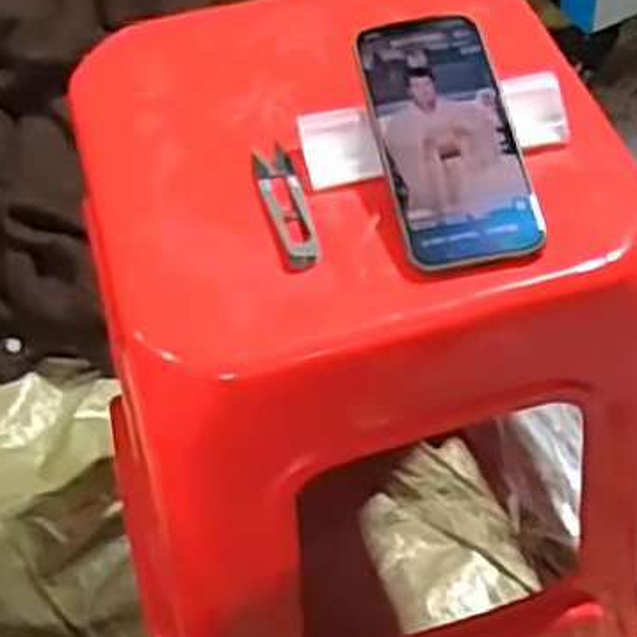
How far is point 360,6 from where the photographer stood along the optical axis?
0.73m

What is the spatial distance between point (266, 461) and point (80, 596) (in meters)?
0.46

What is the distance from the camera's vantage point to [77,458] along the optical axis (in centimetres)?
113.9

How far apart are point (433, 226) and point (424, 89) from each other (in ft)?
0.29

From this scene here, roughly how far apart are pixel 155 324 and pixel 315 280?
86mm

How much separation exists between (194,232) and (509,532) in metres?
0.53

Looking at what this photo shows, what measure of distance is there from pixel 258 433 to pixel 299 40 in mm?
275

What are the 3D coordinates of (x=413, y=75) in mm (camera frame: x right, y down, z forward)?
(55, -138, 617)

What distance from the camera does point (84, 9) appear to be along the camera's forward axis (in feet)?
3.97

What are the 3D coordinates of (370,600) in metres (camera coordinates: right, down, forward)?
(0.052, 0.277, 1.061)

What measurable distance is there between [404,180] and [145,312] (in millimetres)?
154

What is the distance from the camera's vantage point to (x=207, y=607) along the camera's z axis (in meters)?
0.69

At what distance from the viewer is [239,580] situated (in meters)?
0.65

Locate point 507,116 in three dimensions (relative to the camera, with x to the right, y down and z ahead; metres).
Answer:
(0.107, -0.114, 0.603)

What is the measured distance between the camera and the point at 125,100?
0.67m

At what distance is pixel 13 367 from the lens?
115.5 centimetres

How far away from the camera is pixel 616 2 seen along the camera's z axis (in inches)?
53.65

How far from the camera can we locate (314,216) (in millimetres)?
601

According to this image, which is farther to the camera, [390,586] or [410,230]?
[390,586]
